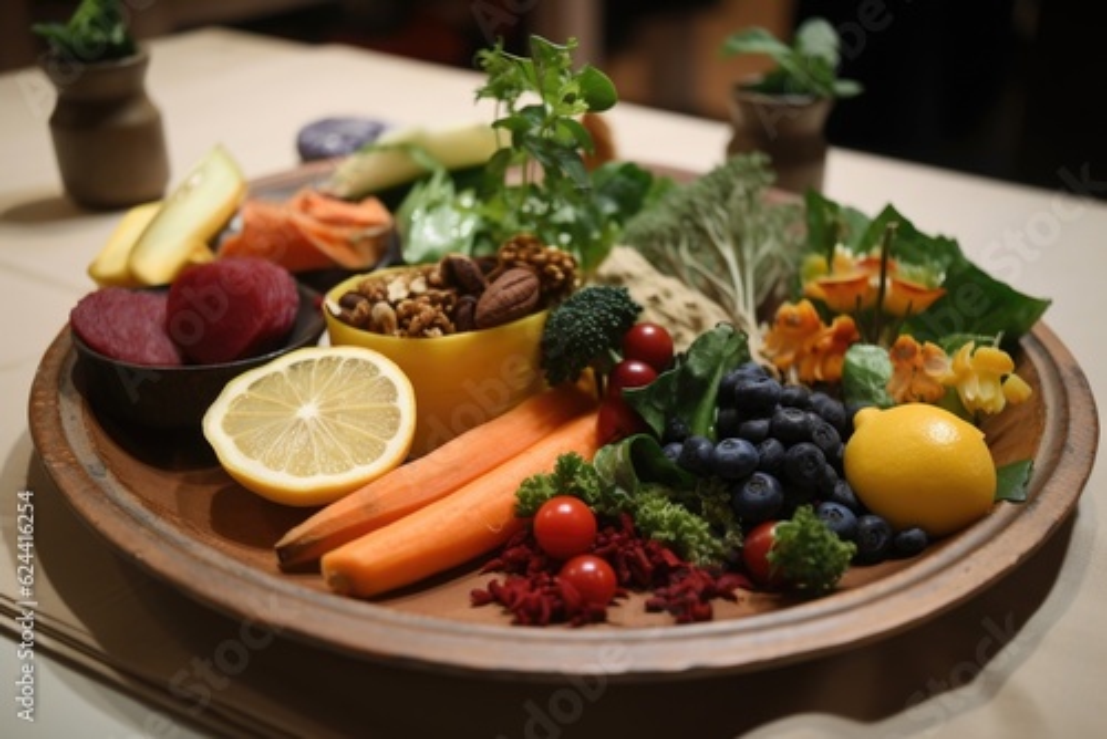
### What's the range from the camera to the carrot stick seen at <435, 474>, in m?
0.699

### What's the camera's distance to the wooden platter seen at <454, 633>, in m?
0.590

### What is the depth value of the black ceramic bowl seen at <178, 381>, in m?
0.728

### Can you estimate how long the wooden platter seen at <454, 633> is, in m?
0.350

